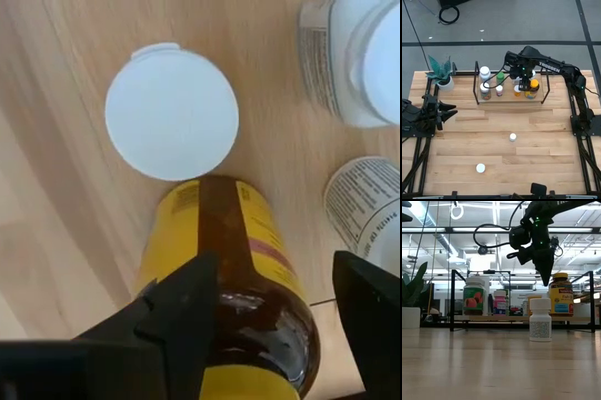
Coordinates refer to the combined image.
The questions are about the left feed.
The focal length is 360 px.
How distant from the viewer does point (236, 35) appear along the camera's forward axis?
0.173 meters

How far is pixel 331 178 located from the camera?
0.660 ft

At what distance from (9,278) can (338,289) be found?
0.269m

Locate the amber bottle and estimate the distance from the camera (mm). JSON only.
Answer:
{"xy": [227, 255], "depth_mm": 127}

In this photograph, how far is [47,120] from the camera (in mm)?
240

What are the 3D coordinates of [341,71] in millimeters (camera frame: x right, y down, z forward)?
(51, -47, 124)

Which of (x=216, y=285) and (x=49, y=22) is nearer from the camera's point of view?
(x=216, y=285)

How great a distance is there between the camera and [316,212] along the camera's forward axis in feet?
0.697

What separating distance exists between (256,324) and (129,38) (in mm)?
143

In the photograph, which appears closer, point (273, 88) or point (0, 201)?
point (273, 88)

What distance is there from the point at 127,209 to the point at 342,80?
0.181 meters

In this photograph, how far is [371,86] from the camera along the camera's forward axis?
4.08 inches

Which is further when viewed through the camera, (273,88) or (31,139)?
(31,139)

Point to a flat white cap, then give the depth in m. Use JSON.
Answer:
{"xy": [171, 110], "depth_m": 0.122}

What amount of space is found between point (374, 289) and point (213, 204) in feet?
0.325

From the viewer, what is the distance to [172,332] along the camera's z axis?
63 millimetres

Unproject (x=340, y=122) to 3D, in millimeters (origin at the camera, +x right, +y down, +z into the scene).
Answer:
(78, -43, 190)

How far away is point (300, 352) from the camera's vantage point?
112 millimetres

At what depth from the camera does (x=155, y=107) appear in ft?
0.401
